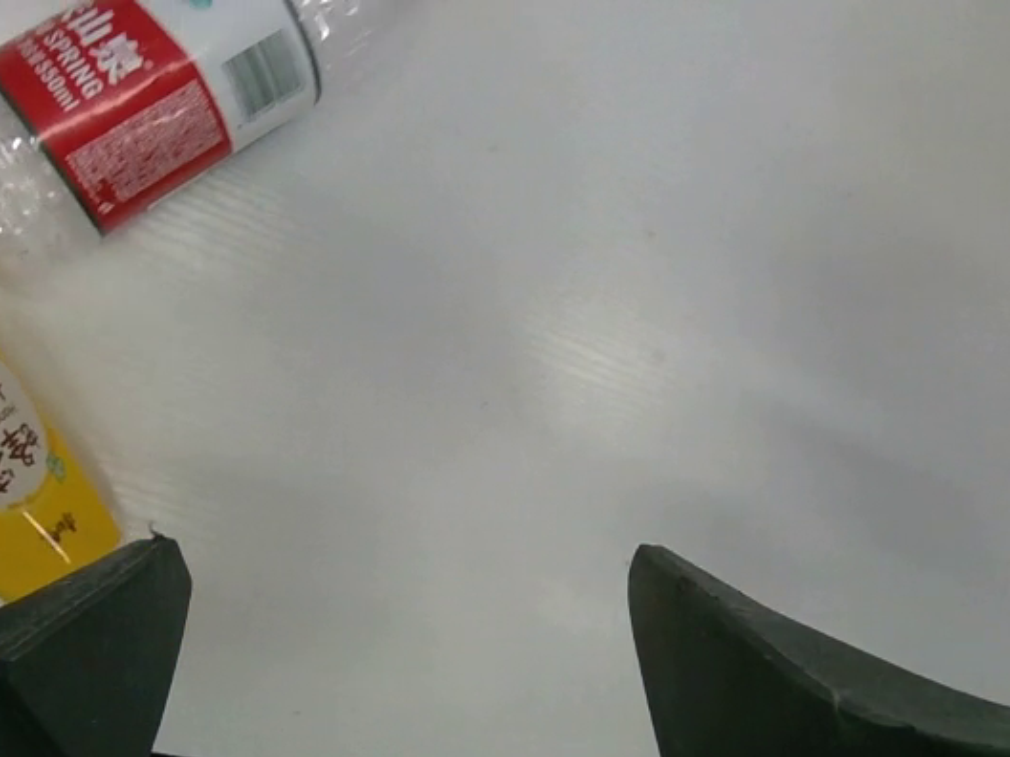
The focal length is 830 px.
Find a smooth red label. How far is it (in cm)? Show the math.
Pixel: (100, 81)
Edge pixels: (43, 146), (187, 54)
Size in pixels = √((187 - 43)² + (146 - 54)²) = 171 px
Physical size ≈ 5.1 cm
Depth = focal length × physical size / size in pixels = 830 × 5.1 / 171 = 24.8 cm
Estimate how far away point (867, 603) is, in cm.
51.7
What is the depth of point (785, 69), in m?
0.406
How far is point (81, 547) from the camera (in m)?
0.285
